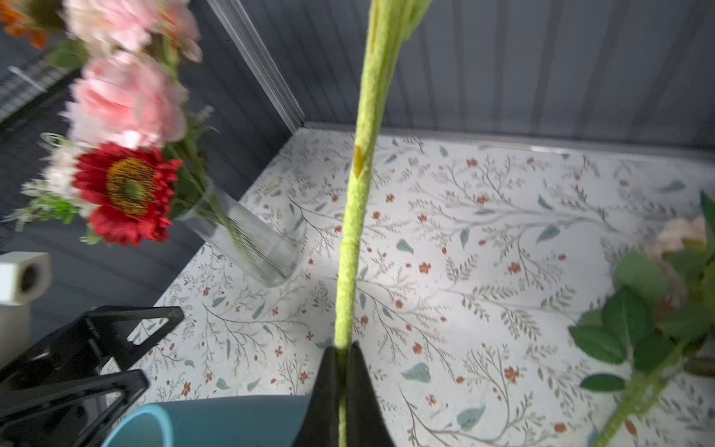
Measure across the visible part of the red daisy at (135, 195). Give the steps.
True size ~ 8.5 cm
Edges: (73, 185), (169, 201)
Size in pixels = sqrt((169 - 73)**2 + (201 - 185)**2) = 97 px
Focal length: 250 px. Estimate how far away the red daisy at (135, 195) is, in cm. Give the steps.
Depth = focal length * true size / size in pixels = 250 * 8.5 / 97 = 21.9 cm
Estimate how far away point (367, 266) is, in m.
0.398
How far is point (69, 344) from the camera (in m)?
0.216
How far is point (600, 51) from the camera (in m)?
0.300
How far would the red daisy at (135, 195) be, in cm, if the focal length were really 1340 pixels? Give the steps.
Depth = focal length * true size / size in pixels = 1340 * 8.5 / 97 = 117.4 cm
